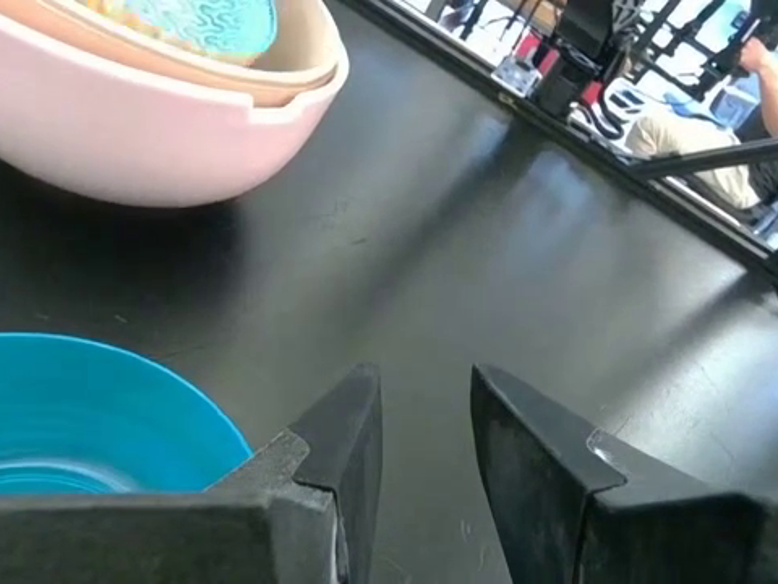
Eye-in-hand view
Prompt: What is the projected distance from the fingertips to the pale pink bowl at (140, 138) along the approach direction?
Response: Roughly 10.5 centimetres.

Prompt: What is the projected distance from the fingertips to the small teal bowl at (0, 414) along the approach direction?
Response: Roughly 3.9 centimetres.

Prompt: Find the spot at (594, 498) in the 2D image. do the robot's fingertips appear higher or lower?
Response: Higher.

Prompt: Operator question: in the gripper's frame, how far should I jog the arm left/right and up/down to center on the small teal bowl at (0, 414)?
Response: Left by 12.4 centimetres / down by 3.1 centimetres.

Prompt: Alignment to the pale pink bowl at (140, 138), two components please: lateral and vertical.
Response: Left by 9.8 centimetres / up by 4.5 centimetres.

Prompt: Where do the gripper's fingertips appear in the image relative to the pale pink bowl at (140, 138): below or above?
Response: Below.

